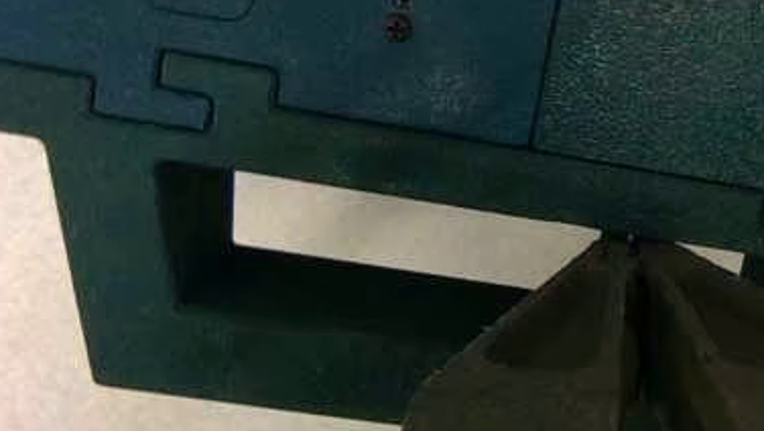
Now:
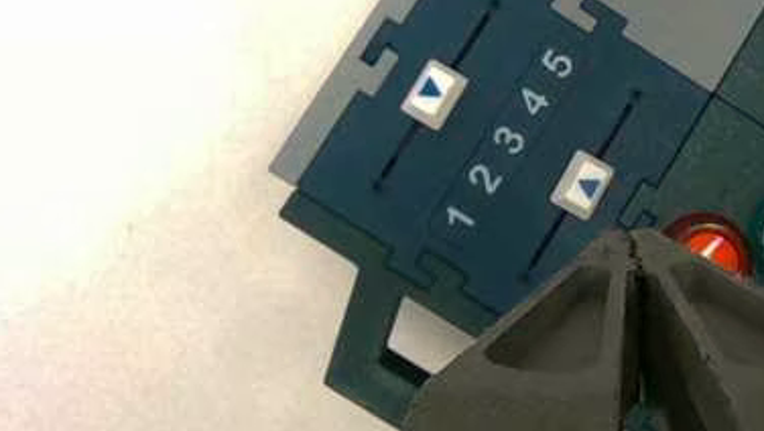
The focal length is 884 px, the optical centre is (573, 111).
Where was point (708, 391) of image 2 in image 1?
on the gripper
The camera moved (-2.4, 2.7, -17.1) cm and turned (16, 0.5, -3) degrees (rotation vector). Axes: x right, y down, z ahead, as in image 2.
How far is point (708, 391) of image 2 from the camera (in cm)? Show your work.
In image 1: it moves with the camera, so can't triangulate
Depth by eye ≈ 9.1 cm
